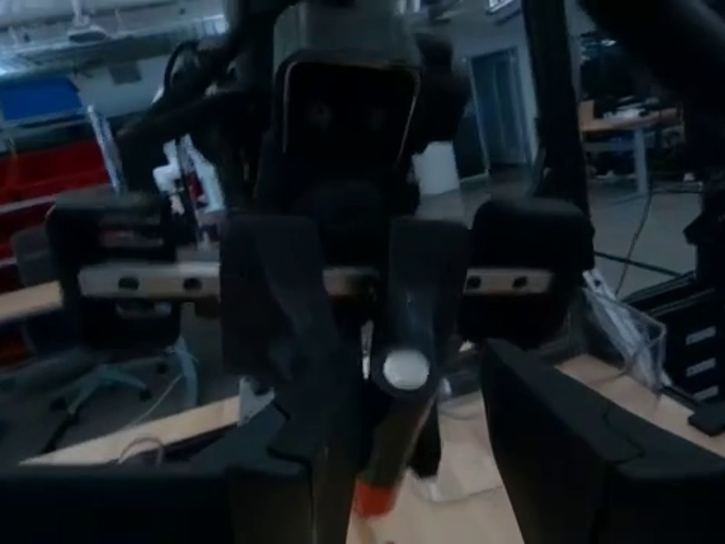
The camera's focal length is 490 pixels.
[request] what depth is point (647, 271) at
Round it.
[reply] Maybe 284 cm.
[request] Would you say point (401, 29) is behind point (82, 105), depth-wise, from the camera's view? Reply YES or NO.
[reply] NO
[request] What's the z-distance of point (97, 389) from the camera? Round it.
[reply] Roughly 315 cm from the viewpoint.
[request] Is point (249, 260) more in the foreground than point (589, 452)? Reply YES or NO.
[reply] NO
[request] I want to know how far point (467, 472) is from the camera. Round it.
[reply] Around 45 cm.
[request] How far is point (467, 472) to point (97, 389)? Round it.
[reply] 329 cm or so.
